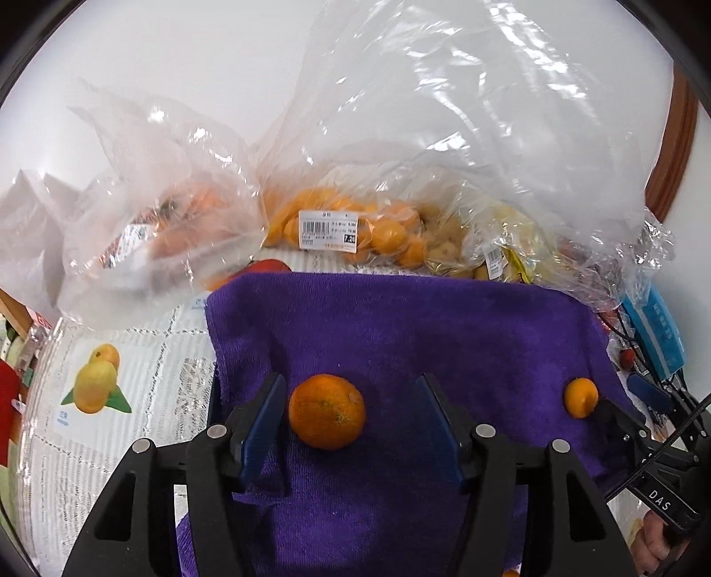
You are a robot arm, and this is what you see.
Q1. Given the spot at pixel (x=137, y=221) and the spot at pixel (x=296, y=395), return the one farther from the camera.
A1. The spot at pixel (x=137, y=221).

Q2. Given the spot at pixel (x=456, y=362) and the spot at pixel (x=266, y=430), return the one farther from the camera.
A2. The spot at pixel (x=456, y=362).

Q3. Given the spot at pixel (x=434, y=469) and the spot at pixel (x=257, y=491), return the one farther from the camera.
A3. The spot at pixel (x=434, y=469).

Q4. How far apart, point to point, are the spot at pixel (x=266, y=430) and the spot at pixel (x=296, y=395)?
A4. 0.053 m.

